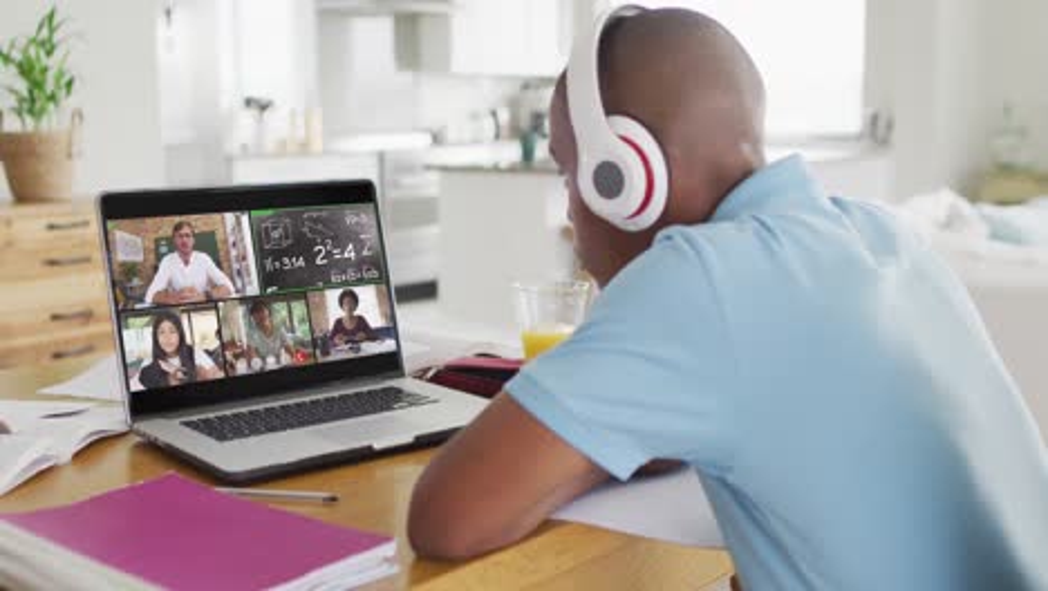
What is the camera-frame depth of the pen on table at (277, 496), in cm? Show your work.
Opposite edges: (217, 489), (338, 499)
Physical size across the view ~ 11.4 cm
Apparent size = sqrt((338 - 217)**2 + (499 - 489)**2) = 121 px
Focal length ~ 1180 px
Distance from the camera = focal length * physical size / apparent size = 1180 * 11.4 / 121 = 111.2 cm
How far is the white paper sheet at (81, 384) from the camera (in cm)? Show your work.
Opposite edges: (38, 391), (119, 377)
Physical size across the view ~ 10.9 cm
Apparent size = sqrt((119 - 38)**2 + (391 - 377)**2) = 82 px
Distance from the camera = focal length * physical size / apparent size = 1180 * 10.9 / 82 = 156.9 cm
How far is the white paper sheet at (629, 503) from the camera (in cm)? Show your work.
Opposite edges: (556, 513), (724, 544)
Physical size across the view ~ 15.9 cm
Apparent size = sqrt((724 - 556)**2 + (544 - 513)**2) = 171 px
Distance from the camera = focal length * physical size / apparent size = 1180 * 15.9 / 171 = 109.7 cm
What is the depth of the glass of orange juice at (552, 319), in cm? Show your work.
Opposite edges: (530, 284), (530, 359)
Physical size across the view ~ 9.9 cm
Apparent size = 359 - 284 = 75 px
Distance from the camera = focal length * physical size / apparent size = 1180 * 9.9 / 75 = 155.8 cm
